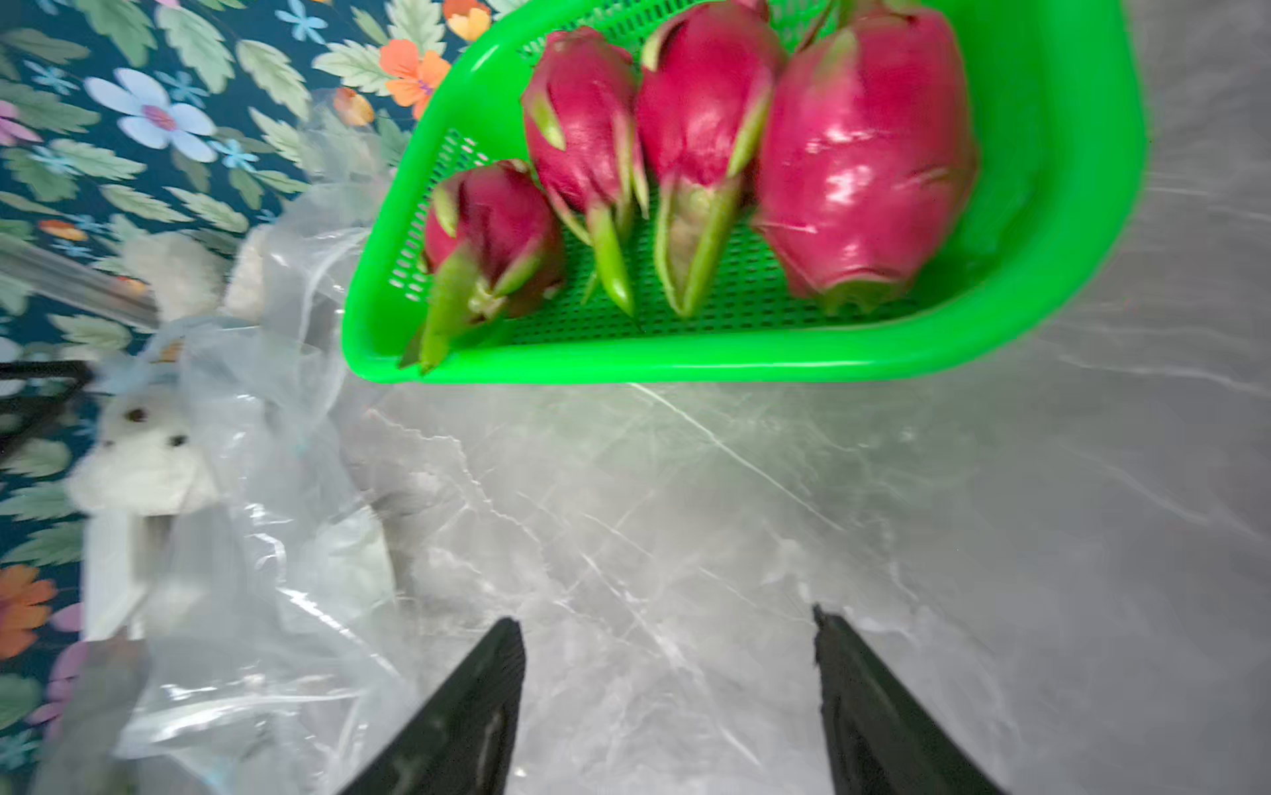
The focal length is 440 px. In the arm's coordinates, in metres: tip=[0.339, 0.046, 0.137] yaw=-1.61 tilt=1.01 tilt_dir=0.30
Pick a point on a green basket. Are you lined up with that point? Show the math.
Green basket: pixel (687, 362)
Spot straight below the gripper: (787, 638)
Error right in the image ≈ -0.004 m
Error up in the image ≈ 0.082 m
Image right, in the arm's axes = (cos(yaw), sin(yaw)) = (cos(-1.61), sin(-1.61)) = (-0.039, -0.999)
Image up, in the arm's axes = (-sin(yaw), cos(yaw)) = (0.999, -0.039)
Move = error right × image right + error up × image up = -0.004 × (-0.039, -0.999) + 0.082 × (0.999, -0.039) = (0.082, 0.001) m
New position = tip + move = (0.339, 0.046) + (0.082, 0.001) = (0.421, 0.047) m
Length of the move = √(0.082² + 0.001²) = 0.082 m
Lined up (within 0.02 m)? 0.082 ≥ 0.02, so no
